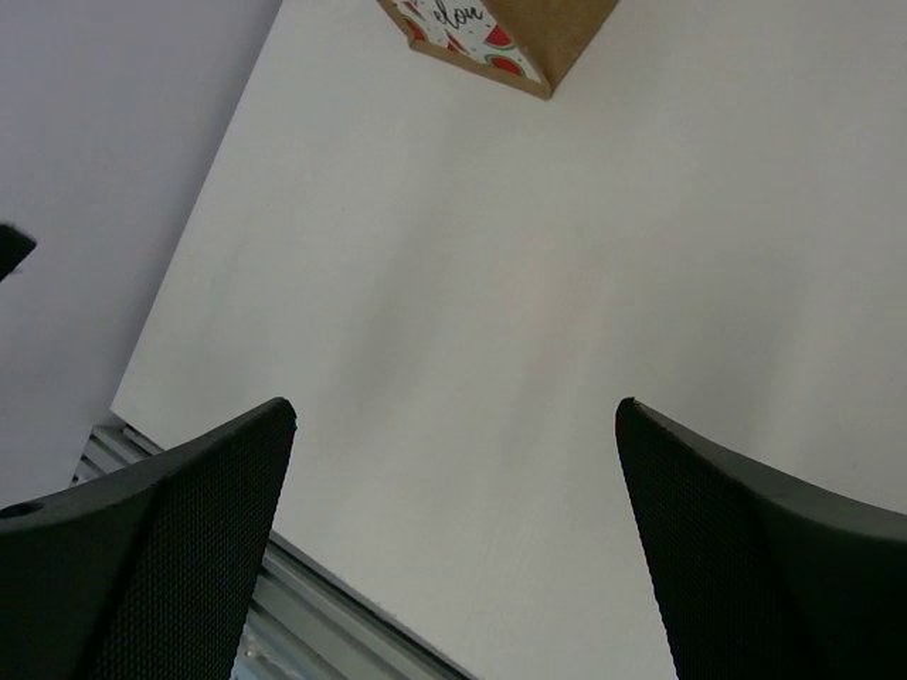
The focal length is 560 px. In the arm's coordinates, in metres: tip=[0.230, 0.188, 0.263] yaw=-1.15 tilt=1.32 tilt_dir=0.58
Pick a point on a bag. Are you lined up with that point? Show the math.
Bag: pixel (520, 43)
Going straight down, the gripper lands at: (677, 495)
Gap right in the image ≈ -0.054 m
Gap up in the image ≈ 0.355 m
Image right, in the arm's axes = (cos(yaw), sin(yaw)) = (cos(-1.15), sin(-1.15)) = (0.408, -0.913)
Image up, in the arm's axes = (-sin(yaw), cos(yaw)) = (0.913, 0.408)
Move = gap right × image right + gap up × image up = -0.054 × (0.408, -0.913) + 0.355 × (0.913, 0.408) = (0.302, 0.194) m
Target = tip + move = (0.230, 0.188) + (0.302, 0.194) = (0.532, 0.382) m
Distance to move = √(0.302² + 0.194²) = 0.359 m
Lined up (within 0.02 m)? 0.359 ≥ 0.02, so no
